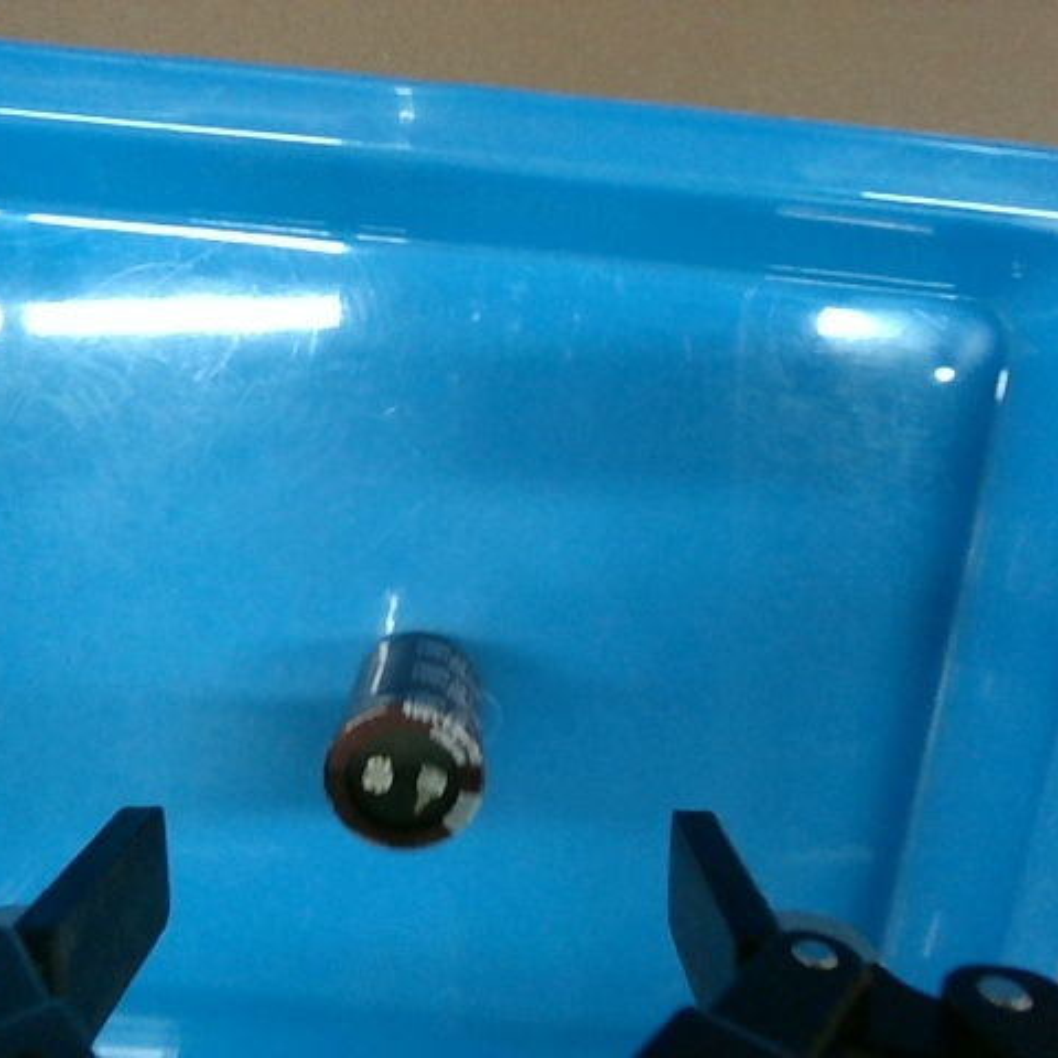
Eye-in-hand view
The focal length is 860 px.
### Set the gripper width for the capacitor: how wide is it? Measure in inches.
1.1 inches

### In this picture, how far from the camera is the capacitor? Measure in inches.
6.3 inches

